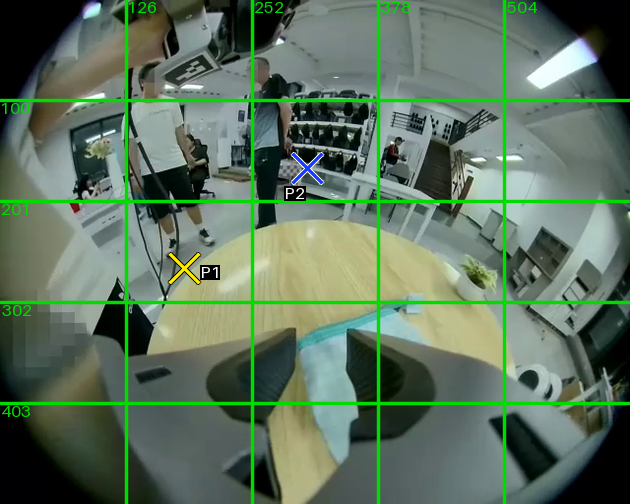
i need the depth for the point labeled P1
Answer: Roughly 1.15 m from the viewpoint.
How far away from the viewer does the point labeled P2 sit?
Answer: Estimated at 2.54 m.
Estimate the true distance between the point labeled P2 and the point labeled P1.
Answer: Just about 2.50 m.
